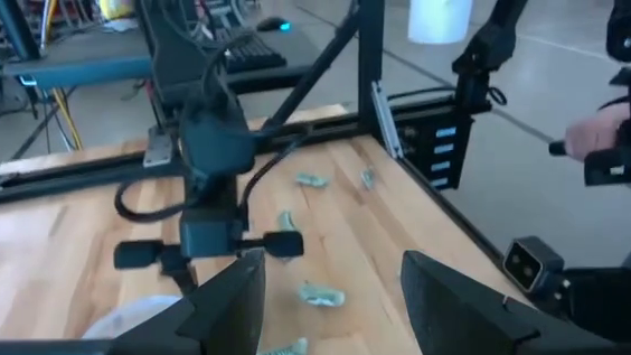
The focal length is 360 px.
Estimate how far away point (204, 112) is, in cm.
29.8
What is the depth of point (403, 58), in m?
3.32
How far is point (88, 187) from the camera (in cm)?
64.9
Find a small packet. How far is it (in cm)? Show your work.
Position in the image: (322, 296)
Edges: (299, 291), (344, 300)
Apparent size = √((344 - 299)² + (300 - 291)²) = 46 px
Actual size ≈ 5.3 cm
Distance = focal length × actual size / apparent size = 360 × 5.3 / 46 = 41.5 cm
